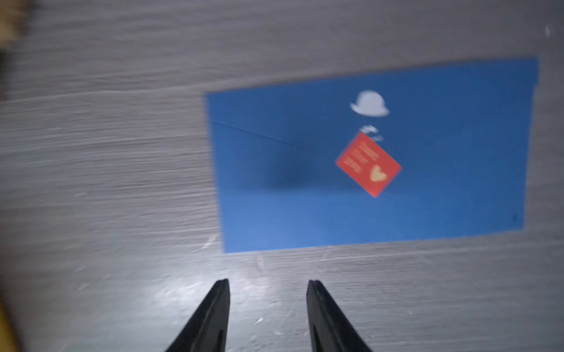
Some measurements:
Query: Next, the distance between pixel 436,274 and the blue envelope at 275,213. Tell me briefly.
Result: The distance from pixel 436,274 to the blue envelope at 275,213 is 128 millimeters.
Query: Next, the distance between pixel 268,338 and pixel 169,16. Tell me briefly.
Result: The distance from pixel 268,338 to pixel 169,16 is 231 millimeters.
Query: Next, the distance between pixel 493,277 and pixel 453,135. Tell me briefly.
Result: The distance from pixel 493,277 to pixel 453,135 is 104 millimeters.
